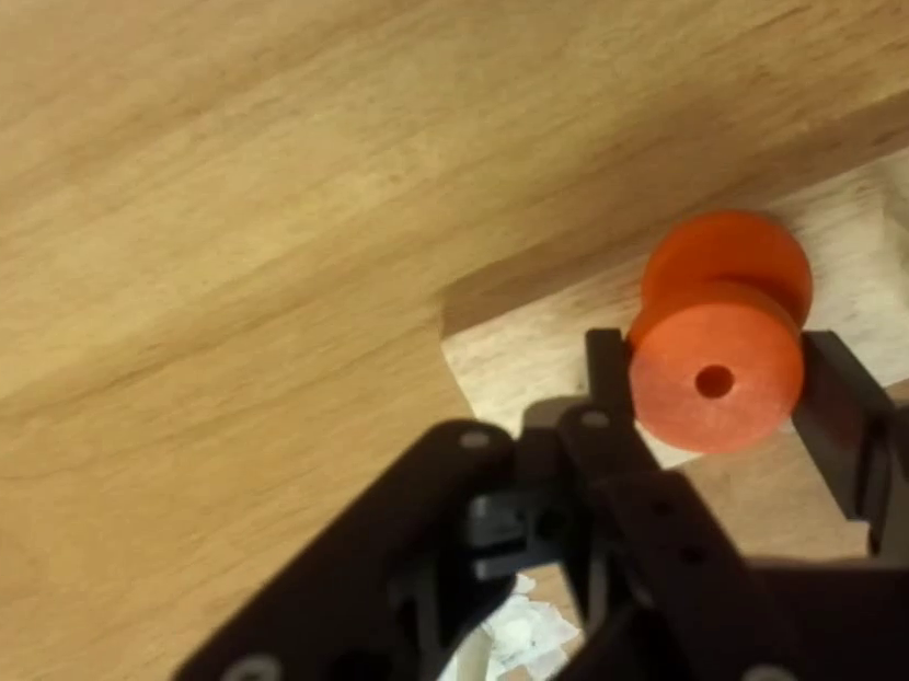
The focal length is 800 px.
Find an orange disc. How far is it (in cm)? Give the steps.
Location: (715, 337)
Edges: (716, 281), (716, 451)
Span in the image = 451 − 281 = 170 px
True span ≈ 3.5 cm
Distance = focal length × true span ÷ span in the image = 800 × 3.5 ÷ 170 = 16.5 cm
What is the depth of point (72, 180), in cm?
18.5
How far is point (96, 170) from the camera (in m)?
0.185
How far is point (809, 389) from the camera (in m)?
0.158
